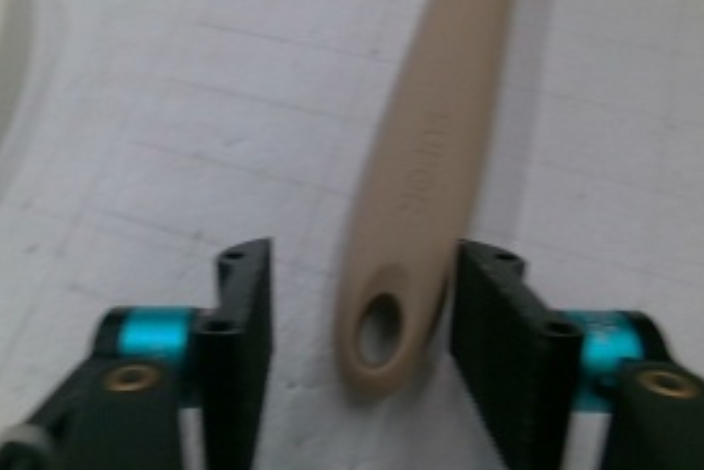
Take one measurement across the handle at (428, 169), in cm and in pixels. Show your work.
Physical size: about 2.2 cm
Opposite edges: (372, 151), (477, 186)
Apparent size = sqrt((477 - 372)^2 + (186 - 151)^2) = 111 px
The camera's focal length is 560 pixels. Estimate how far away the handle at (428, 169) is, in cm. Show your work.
Depth = focal length * physical size / apparent size = 560 * 2.2 / 111 = 11.1 cm
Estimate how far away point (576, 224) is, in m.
0.121
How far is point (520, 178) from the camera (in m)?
0.126
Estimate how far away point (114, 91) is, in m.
0.146
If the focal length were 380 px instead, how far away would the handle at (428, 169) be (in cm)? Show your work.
Depth = focal length * physical size / apparent size = 380 * 2.2 / 111 = 7.5 cm
